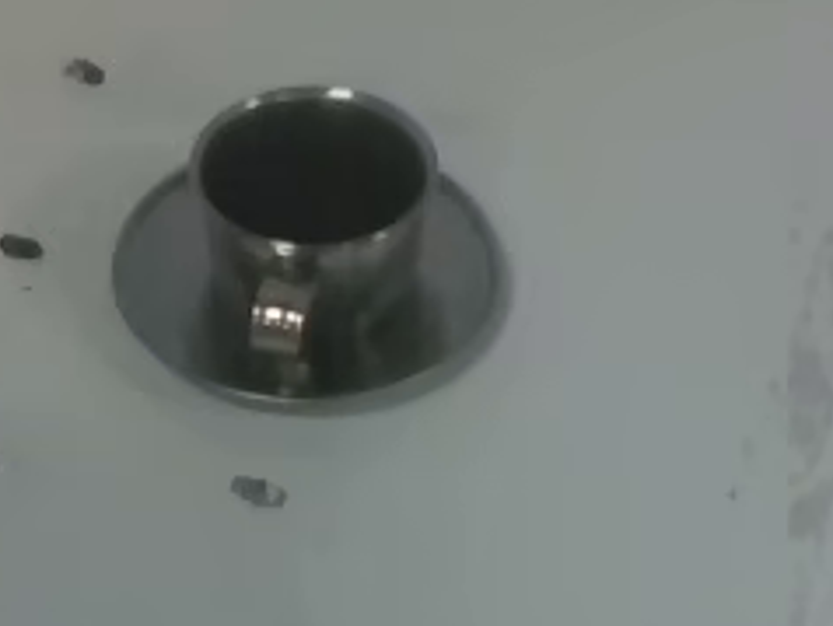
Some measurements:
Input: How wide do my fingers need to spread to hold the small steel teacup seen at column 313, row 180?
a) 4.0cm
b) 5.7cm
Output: b
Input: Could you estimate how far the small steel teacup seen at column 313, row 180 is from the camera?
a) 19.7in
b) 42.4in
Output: a
